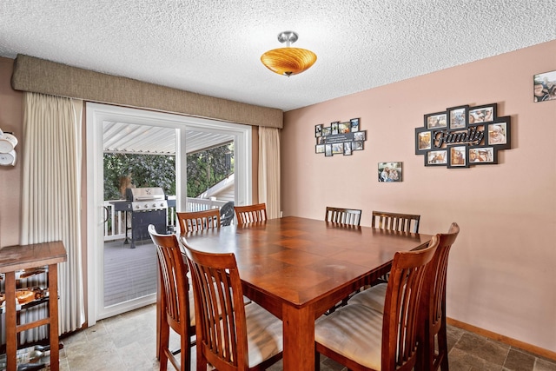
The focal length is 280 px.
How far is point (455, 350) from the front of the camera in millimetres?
2195

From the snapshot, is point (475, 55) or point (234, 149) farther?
point (234, 149)

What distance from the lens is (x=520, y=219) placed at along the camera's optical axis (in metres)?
2.24

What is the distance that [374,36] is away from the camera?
79.4 inches

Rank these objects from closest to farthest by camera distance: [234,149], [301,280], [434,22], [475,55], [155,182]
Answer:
1. [301,280]
2. [434,22]
3. [475,55]
4. [155,182]
5. [234,149]

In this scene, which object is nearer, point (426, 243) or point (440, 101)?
point (426, 243)

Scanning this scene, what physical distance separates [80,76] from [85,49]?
44cm

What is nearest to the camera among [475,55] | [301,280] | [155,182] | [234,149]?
[301,280]

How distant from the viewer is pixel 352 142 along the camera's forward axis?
3.46 meters

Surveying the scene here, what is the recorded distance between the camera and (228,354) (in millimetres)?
1253

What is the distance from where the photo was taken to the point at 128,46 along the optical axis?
213 centimetres

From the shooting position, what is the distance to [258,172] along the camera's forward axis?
4129 mm

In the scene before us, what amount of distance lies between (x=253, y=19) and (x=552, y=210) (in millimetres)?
2603

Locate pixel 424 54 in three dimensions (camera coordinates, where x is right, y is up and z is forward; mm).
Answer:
(1233, 1105, 2316)

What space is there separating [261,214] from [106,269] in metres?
1.96

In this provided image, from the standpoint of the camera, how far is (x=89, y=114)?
264 cm

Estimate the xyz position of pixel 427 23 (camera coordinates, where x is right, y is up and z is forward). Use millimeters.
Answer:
(998, 1081, 1831)

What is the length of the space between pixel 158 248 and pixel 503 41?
2877 millimetres

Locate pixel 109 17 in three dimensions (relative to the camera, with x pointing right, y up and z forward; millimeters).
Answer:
(-1069, 1067, 1750)

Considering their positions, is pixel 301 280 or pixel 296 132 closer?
pixel 301 280

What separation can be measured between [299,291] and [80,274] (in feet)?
7.70

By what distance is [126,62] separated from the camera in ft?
7.96

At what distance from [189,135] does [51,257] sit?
6.50ft
